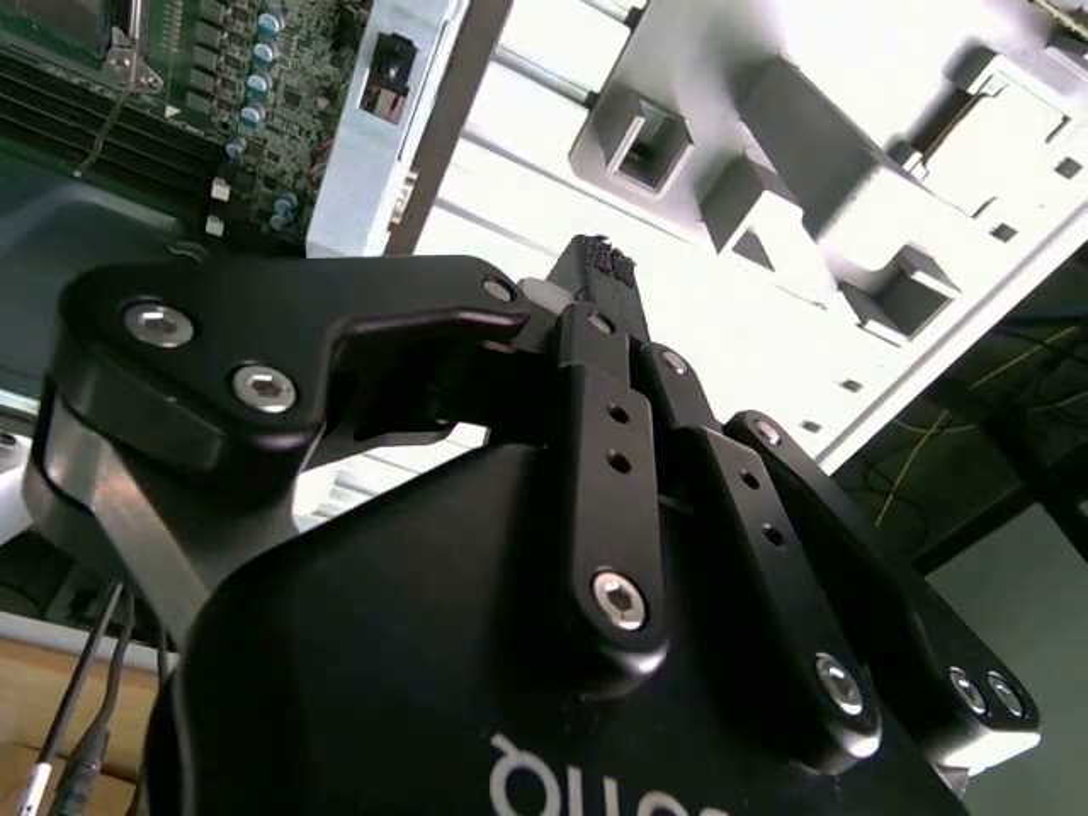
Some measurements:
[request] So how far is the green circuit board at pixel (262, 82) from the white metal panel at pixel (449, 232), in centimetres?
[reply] 11.4
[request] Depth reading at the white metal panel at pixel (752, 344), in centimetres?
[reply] 41.5
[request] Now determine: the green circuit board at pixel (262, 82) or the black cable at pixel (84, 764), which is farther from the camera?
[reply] black cable
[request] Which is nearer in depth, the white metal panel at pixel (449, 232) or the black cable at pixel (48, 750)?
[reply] white metal panel
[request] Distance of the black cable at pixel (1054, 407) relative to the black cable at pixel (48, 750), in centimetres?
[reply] 183.5
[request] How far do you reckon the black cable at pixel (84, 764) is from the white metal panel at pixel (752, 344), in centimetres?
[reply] 57.3
